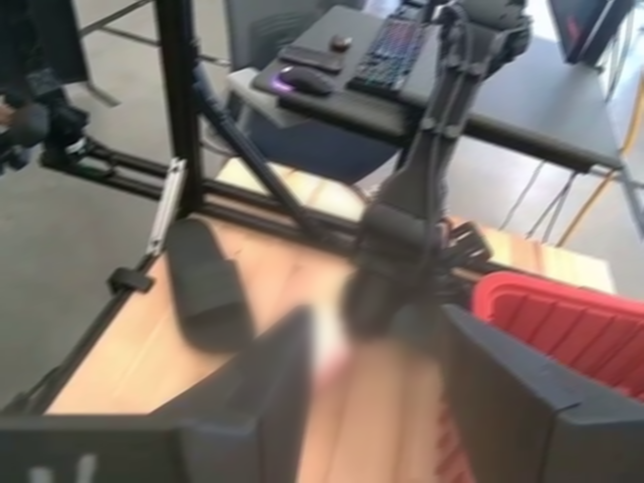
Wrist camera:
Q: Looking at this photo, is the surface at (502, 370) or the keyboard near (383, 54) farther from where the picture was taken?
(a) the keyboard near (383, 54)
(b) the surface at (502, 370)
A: (a)
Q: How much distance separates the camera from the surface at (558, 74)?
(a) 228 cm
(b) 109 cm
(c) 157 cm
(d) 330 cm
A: (b)
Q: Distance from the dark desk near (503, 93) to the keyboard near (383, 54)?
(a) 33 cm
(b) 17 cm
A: (a)
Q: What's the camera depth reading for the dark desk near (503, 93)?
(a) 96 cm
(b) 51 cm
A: (a)
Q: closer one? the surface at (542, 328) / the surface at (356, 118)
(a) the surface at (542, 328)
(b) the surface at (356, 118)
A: (a)
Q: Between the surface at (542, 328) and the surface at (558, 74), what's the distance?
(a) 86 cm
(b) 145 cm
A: (a)
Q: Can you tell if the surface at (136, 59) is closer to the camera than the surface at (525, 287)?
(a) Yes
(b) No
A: (b)
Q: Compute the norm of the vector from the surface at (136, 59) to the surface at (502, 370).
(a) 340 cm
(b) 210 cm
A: (a)
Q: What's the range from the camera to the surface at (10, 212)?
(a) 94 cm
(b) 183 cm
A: (b)
